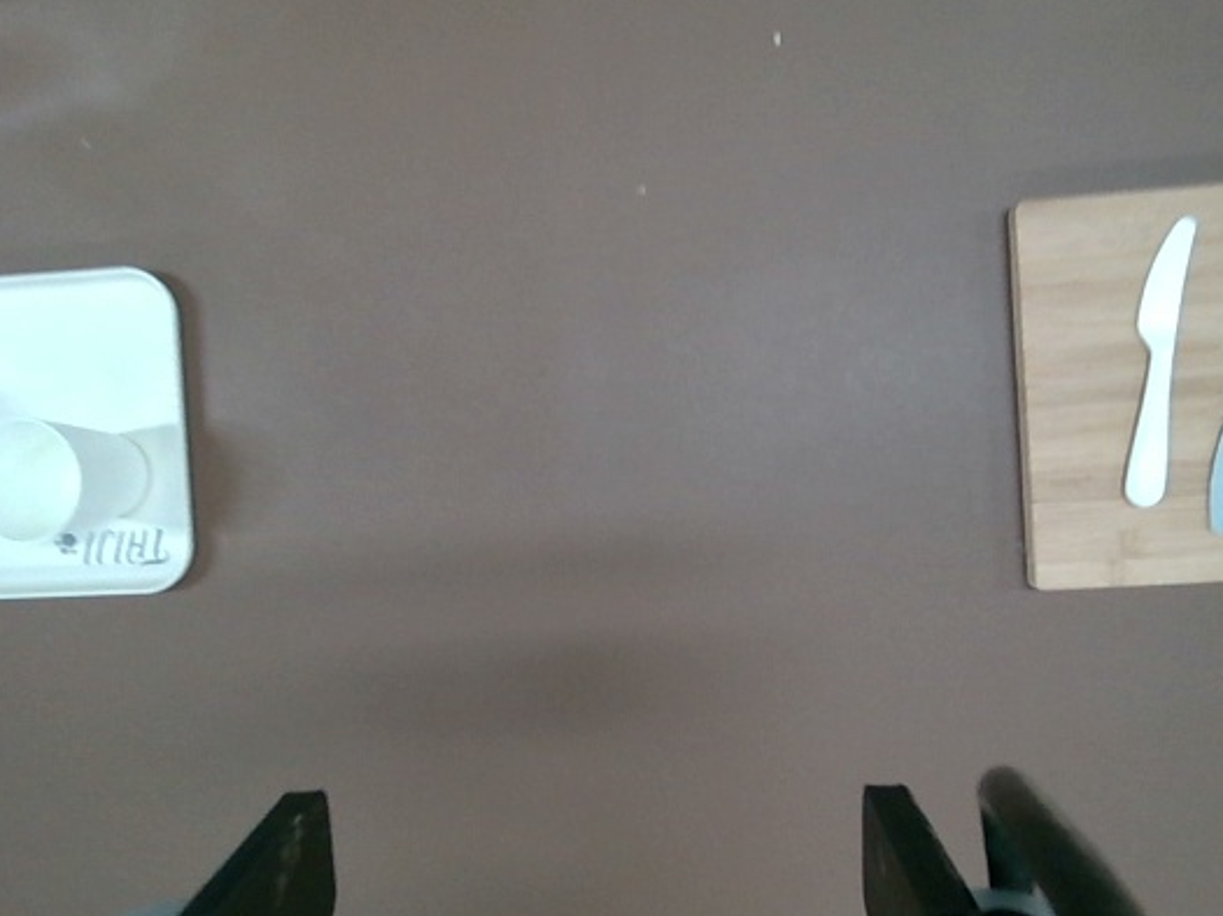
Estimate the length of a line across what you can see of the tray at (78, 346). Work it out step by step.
True size: about 22.2 cm
Edges: (38, 274), (50, 595)
Size in pixels = sqrt((50 - 38)^2 + (595 - 274)^2) = 321 px
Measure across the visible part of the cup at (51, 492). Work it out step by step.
True size: about 7.1 cm
Edges: (44, 539), (63, 424)
Size in pixels = sqrt((63 - 44)^2 + (539 - 424)^2) = 117 px
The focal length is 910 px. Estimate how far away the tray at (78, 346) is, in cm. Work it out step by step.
Distance = focal length * true size / size in pixels = 910 * 22.2 / 321 = 62.9 cm
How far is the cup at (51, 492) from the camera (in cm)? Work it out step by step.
Distance = focal length * true size / size in pixels = 910 * 7.1 / 117 = 55.2 cm
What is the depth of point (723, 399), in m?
0.58
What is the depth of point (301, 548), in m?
0.61
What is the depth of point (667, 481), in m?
0.58
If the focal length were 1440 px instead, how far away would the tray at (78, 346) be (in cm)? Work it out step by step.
Distance = focal length * true size / size in pixels = 1440 * 22.2 / 321 = 99.6 cm
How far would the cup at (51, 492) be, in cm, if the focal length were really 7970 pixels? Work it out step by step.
Distance = focal length * true size / size in pixels = 7970 * 7.1 / 117 = 483.6 cm
